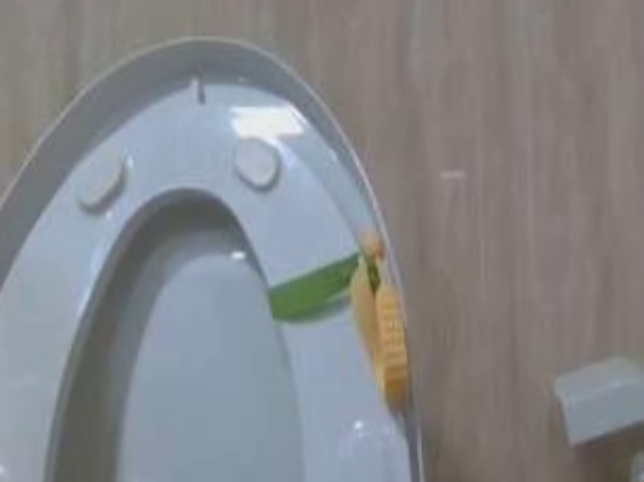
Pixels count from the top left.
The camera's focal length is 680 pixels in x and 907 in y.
What distance separates the surface at (x=399, y=426) from the camera?
(1) 49.2 centimetres
(2) 93.8 centimetres
1
Is the camera closer to the surface at (x=546, y=361) than to the surface at (x=82, y=168)?
(1) No
(2) Yes
1
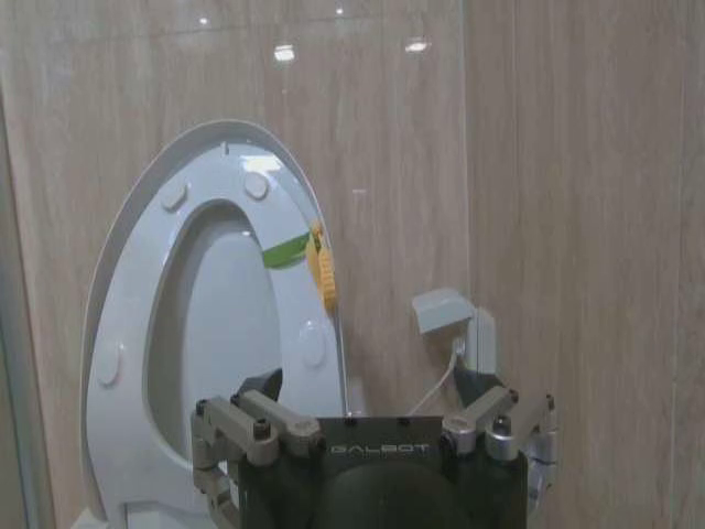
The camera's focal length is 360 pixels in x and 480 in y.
What distance separates the surface at (x=673, y=412) from the camera?
(1) 31.2 centimetres
(2) 14.8 centimetres
1
Is the camera closer to the surface at (x=611, y=108) than to the surface at (x=275, y=269)?
(1) Yes
(2) No
1
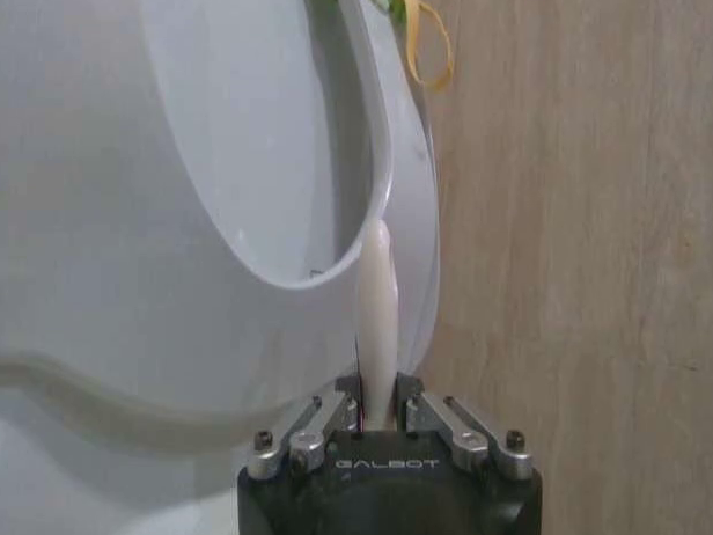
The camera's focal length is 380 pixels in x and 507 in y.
What distance separates the surface at (x=323, y=215) from the camera?
(1) 21.0 centimetres
(2) 33.3 centimetres
2
Is the camera closer to the surface at (x=211, y=196) than to the surface at (x=375, y=410)?
(1) Yes
(2) No
2
